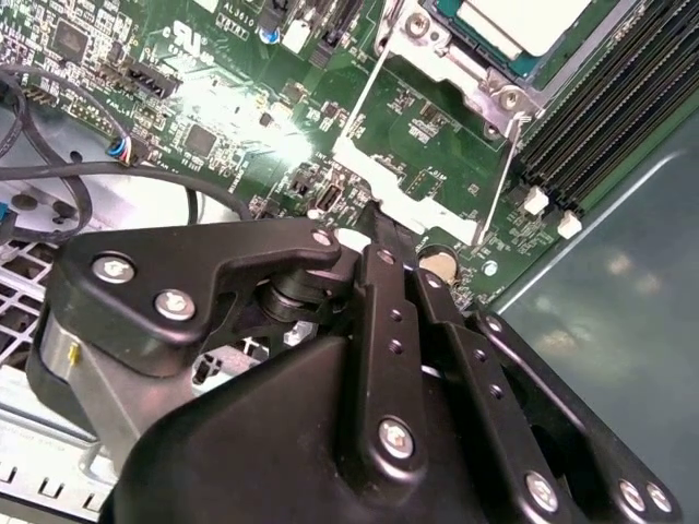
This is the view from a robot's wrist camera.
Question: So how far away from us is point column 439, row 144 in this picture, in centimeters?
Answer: Somewhere near 18.4 centimeters.

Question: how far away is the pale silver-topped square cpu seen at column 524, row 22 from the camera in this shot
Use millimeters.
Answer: 152 millimeters.

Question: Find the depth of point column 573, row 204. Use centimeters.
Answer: Roughly 18.4 centimeters from the viewpoint.

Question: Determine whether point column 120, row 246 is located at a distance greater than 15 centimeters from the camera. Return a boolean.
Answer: false

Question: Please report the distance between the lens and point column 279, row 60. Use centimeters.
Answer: Somewhere near 16.8 centimeters.

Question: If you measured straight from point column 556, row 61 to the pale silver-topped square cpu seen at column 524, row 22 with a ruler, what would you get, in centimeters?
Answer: Around 2.3 centimeters.

